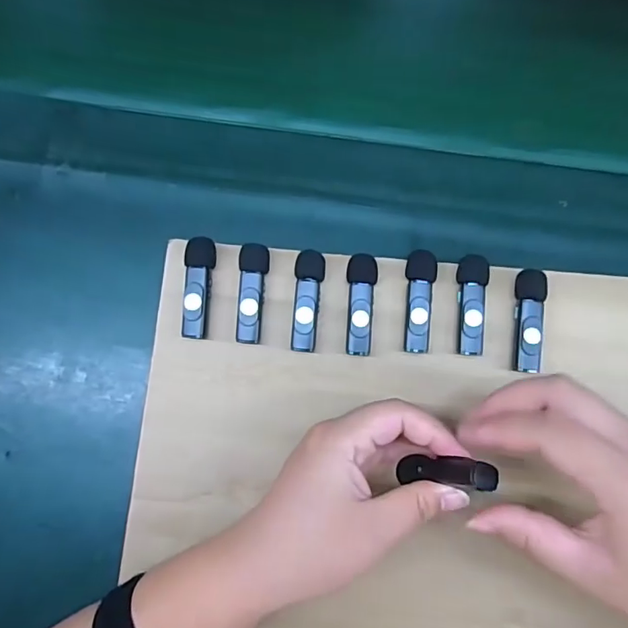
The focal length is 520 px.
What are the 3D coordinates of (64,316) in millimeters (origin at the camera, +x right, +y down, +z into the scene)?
(-164, 1, 338)

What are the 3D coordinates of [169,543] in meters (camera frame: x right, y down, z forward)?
(-0.086, 0.136, 0.311)

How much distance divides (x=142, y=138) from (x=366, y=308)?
0.657 ft

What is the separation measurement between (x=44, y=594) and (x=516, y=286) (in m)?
0.34

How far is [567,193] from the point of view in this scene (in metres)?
0.36

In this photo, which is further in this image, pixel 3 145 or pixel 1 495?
pixel 3 145

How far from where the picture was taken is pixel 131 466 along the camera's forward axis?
322 millimetres

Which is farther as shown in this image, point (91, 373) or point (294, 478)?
point (91, 373)

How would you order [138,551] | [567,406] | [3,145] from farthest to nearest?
[3,145]
[138,551]
[567,406]

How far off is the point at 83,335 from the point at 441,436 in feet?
0.76

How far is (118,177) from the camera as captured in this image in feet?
1.17

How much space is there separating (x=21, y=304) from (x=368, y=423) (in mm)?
239

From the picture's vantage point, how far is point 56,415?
328 mm

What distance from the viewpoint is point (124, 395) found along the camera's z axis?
332 mm

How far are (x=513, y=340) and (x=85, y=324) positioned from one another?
10.92 inches

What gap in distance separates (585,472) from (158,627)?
20.8cm

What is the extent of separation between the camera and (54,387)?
33.0 centimetres

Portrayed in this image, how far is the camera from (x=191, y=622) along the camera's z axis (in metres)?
0.25

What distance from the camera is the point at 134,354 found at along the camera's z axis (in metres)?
0.34

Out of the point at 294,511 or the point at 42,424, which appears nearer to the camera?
the point at 294,511

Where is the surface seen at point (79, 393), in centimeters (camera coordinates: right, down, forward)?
(-15.0, 4.9, 33.0)

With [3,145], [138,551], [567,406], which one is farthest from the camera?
[3,145]

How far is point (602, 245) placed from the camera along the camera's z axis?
35.0 cm
